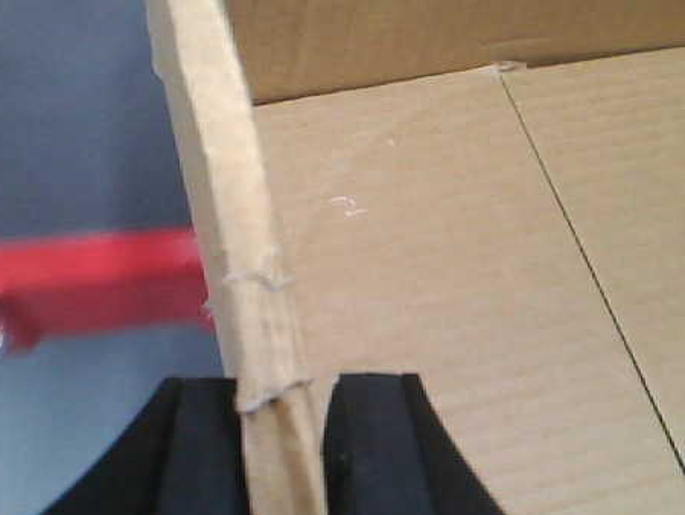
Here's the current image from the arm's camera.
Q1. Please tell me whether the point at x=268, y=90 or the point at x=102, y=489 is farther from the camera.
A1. My answer is the point at x=268, y=90.

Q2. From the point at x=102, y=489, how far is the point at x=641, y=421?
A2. roughly 10.5 inches

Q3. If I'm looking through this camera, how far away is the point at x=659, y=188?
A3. 13.7 inches.

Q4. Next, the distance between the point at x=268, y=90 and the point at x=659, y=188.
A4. Straight line: 7.0 inches.

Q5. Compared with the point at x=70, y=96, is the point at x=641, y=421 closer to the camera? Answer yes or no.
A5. yes

